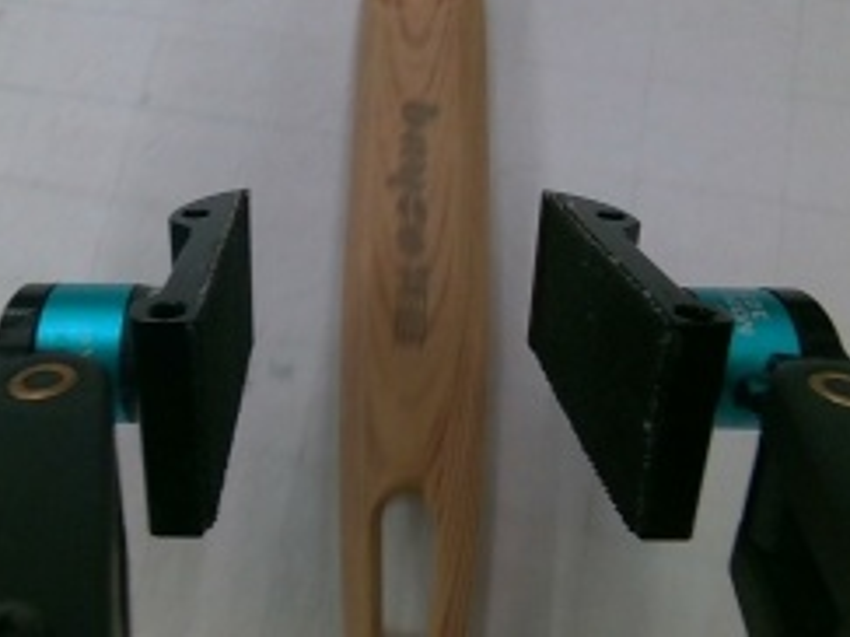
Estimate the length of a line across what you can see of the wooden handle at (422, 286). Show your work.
True span ≈ 2.2 cm
Edge pixels: (344, 285), (487, 288)
Span in the image = √((487 - 344)² + (288 - 285)²) = 143 px
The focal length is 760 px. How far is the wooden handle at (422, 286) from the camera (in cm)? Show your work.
Distance = focal length · true span / span in the image = 760 · 2.2 / 143 = 11.7 cm
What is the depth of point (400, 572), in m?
0.11
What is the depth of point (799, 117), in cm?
13.1
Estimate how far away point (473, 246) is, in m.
0.12
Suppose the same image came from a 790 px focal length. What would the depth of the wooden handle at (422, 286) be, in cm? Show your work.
Distance = focal length · true span / span in the image = 790 · 2.2 / 143 = 12.2 cm
